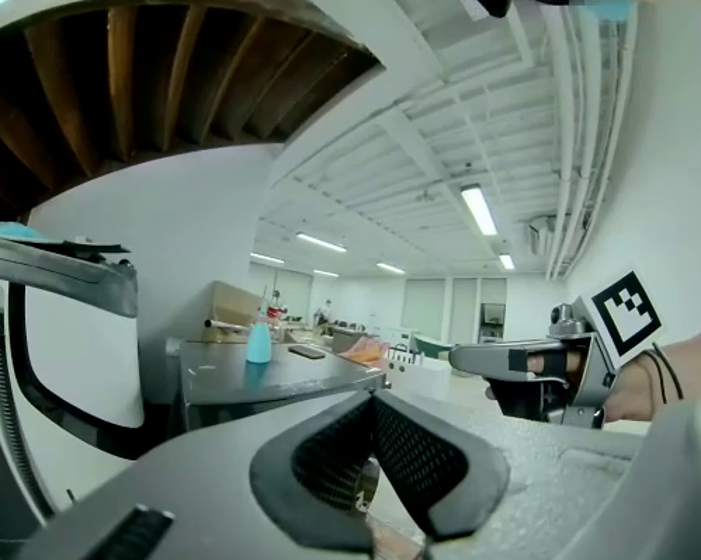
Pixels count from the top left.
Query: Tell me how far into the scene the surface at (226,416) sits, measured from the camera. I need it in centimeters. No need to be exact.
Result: 35
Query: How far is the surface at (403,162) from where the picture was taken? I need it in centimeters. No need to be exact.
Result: 208
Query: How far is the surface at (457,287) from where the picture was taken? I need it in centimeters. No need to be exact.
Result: 514
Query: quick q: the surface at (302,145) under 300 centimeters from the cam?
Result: yep
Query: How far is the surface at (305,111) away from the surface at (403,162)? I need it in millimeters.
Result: 1135
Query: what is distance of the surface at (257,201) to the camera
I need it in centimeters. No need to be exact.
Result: 191
